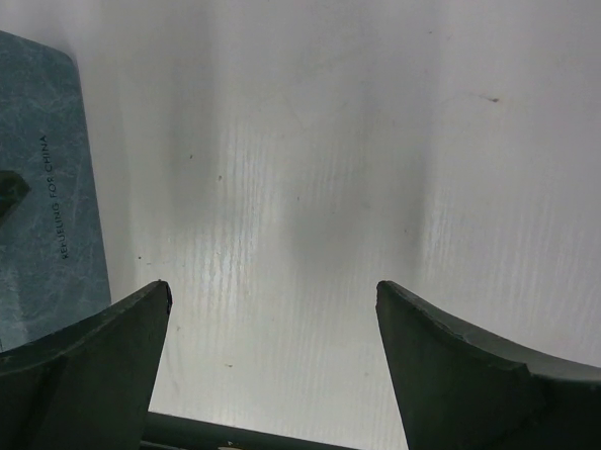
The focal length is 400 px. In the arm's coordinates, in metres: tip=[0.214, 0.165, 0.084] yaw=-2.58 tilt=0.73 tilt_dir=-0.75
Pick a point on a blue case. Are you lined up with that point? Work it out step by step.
Blue case: pixel (39, 280)
Going straight down, the gripper lands at: (303, 249)
Gap right in the image ≈ -0.128 m
Gap up in the image ≈ -0.012 m
Image right, in the arm's axes = (cos(yaw), sin(yaw)) = (cos(-2.58), sin(-2.58)) = (-0.846, -0.533)
Image up, in the arm's axes = (-sin(yaw), cos(yaw)) = (0.533, -0.846)
Move = gap right × image right + gap up × image up = -0.128 × (-0.846, -0.533) + (-0.012) × (0.533, -0.846) = (0.102, 0.078) m
Target = tip + move = (0.214, 0.165) + (0.102, 0.078) = (0.316, 0.243) m
Length of the move = √(0.102² + 0.078²) = 0.128 m
Lined up (within 0.02 m)? 0.128 ≥ 0.02, so no
